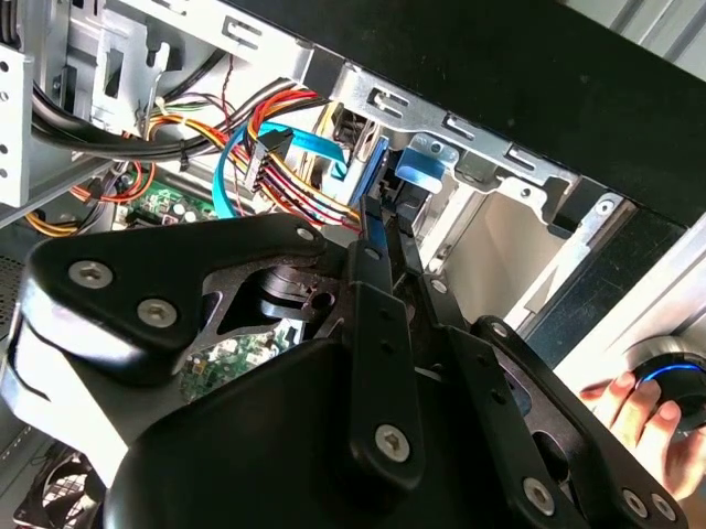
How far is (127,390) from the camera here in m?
0.069

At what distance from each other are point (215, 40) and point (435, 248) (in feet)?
0.808

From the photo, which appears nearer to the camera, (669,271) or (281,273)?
(281,273)

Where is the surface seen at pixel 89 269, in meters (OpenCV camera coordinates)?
(-0.044, 0.001, 0.073)

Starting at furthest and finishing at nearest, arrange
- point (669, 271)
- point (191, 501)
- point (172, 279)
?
point (669, 271) > point (172, 279) > point (191, 501)

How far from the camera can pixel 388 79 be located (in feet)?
0.411

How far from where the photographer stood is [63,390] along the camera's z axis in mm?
71

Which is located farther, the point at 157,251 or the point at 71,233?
the point at 71,233

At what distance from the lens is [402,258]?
0.136 m

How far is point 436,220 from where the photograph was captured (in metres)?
0.333

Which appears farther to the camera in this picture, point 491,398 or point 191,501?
point 491,398

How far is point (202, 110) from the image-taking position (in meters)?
0.290

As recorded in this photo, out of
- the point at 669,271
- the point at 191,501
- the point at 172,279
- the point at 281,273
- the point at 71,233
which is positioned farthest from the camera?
the point at 669,271

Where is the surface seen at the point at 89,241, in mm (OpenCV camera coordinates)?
(-47, -4, 78)

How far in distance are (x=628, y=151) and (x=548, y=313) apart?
0.202 feet

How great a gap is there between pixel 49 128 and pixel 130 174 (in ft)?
0.388

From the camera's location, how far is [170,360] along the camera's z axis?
0.069 m

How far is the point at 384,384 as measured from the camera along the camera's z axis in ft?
0.247

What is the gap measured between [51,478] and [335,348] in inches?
15.02

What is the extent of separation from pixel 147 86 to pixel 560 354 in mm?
251

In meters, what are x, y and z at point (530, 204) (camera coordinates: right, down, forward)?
(0.064, -0.021, 0.156)

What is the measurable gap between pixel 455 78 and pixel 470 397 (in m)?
0.088

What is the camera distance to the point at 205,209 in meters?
0.329
